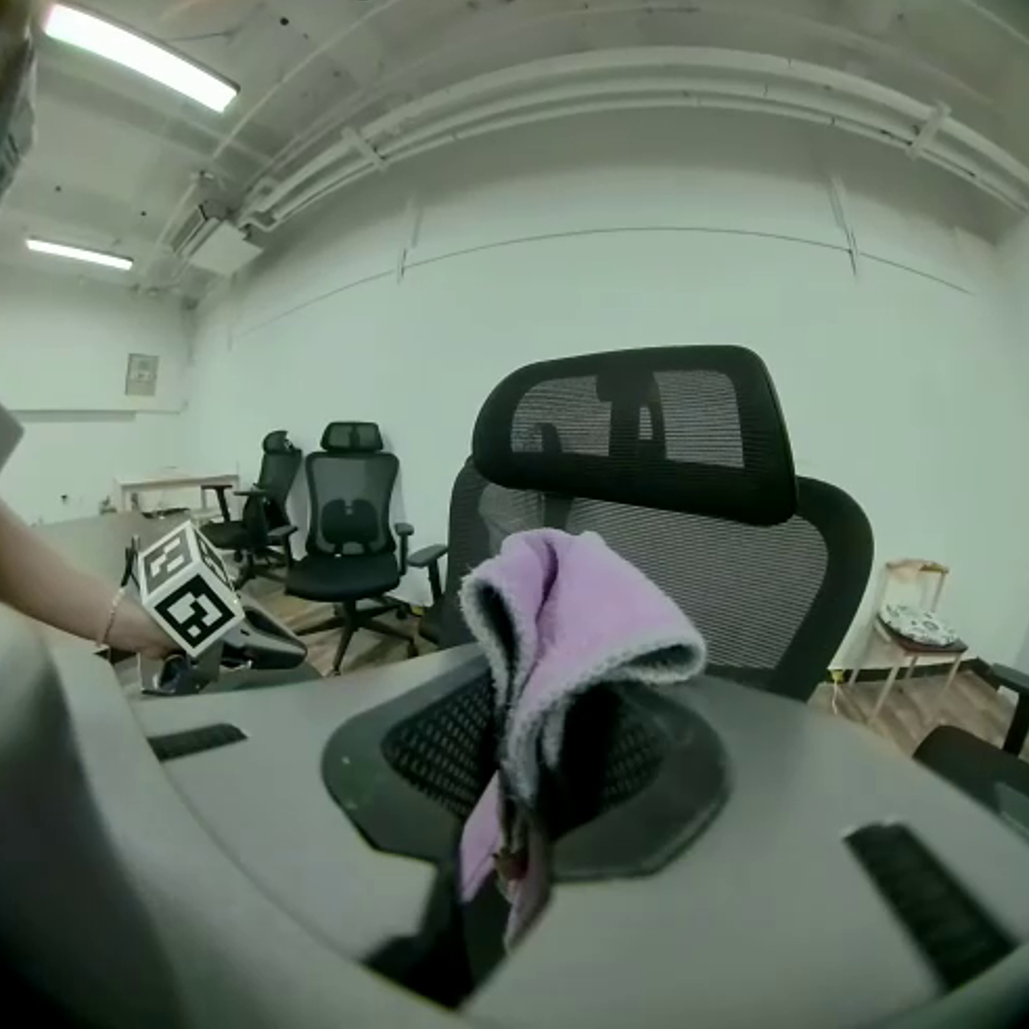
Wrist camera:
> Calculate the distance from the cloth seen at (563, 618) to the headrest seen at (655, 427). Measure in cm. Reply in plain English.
My estimate is 28cm.
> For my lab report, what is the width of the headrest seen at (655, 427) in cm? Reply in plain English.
Around 18cm across.
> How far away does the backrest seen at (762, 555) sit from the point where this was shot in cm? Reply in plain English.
Its depth is about 27cm.
